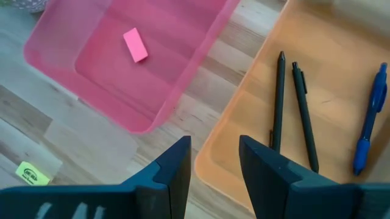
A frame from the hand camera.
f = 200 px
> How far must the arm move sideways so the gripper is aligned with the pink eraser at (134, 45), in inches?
4.0 in to the left
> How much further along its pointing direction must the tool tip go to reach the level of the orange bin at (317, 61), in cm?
~17.0 cm
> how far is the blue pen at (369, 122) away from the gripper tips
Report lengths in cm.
~23.8 cm
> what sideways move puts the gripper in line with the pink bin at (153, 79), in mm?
75 mm to the left
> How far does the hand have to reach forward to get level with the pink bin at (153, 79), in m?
~0.186 m
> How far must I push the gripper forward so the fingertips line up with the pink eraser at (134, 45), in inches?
~7.9 in
